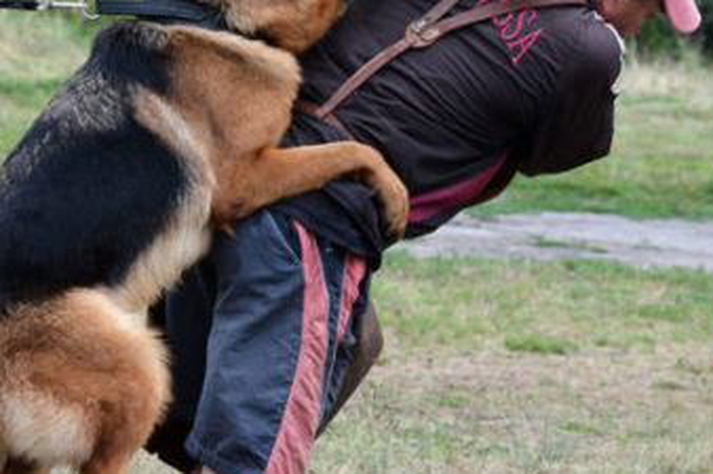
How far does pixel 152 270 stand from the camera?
6.73 metres

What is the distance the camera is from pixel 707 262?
20954 mm

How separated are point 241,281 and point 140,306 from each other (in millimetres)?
228

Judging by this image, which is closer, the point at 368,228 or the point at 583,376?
the point at 368,228

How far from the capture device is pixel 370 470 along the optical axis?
1147cm

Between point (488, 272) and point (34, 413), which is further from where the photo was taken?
point (488, 272)

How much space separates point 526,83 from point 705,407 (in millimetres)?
7075

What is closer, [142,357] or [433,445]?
[142,357]

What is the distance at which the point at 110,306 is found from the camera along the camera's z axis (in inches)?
258

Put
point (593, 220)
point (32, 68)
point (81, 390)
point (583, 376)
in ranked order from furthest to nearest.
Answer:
point (32, 68), point (593, 220), point (583, 376), point (81, 390)

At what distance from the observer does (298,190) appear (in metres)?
6.93

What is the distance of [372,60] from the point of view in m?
7.22

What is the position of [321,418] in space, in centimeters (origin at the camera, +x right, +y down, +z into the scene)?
(-8, 40, 709)

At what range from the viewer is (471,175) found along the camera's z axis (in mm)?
7550

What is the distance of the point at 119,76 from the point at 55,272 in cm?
68

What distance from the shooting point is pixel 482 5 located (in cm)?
716

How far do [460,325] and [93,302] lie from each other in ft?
32.4

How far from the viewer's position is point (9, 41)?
3517cm

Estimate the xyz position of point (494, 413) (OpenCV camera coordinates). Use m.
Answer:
(0.58, 0.74, 13.42)

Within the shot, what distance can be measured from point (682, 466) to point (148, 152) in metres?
5.54

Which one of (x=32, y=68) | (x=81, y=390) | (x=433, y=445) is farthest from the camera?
(x=32, y=68)

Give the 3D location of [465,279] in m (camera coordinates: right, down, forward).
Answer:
(0.63, 0.25, 18.82)

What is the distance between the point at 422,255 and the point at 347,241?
13218mm
